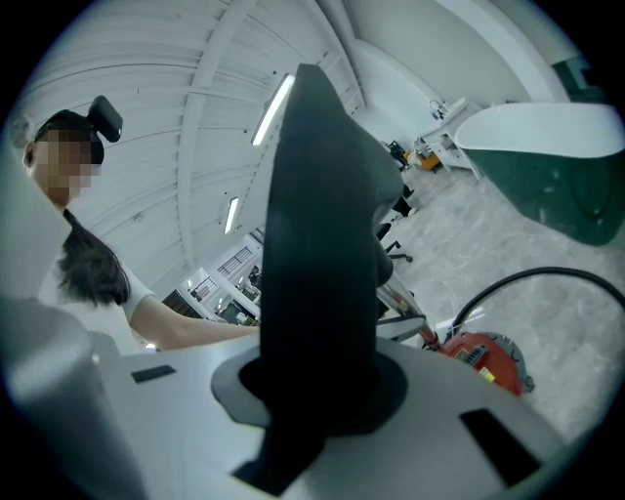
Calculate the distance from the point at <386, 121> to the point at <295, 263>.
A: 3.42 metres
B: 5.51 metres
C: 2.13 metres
B

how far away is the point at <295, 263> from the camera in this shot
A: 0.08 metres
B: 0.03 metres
A

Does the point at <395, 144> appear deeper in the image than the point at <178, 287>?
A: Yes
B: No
A

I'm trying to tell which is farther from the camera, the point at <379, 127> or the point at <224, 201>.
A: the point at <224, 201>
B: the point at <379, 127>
B

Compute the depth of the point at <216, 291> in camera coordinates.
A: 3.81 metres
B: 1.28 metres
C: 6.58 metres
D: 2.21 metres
A

